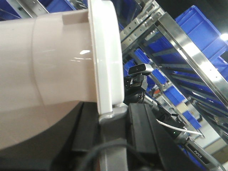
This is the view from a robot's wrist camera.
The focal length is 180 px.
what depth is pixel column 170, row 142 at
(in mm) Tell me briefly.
Pixel column 170, row 142 is at a depth of 78 millimeters.

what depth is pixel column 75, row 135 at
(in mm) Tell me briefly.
Pixel column 75, row 135 is at a depth of 79 millimeters.

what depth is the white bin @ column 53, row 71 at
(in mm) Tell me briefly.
The white bin @ column 53, row 71 is at a depth of 113 millimeters.

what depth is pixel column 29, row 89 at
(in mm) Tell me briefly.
Pixel column 29, row 89 is at a depth of 114 millimeters.

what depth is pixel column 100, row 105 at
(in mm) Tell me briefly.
Pixel column 100, row 105 is at a depth of 93 millimeters.

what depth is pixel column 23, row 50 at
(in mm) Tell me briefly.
Pixel column 23, row 50 is at a depth of 115 millimeters.

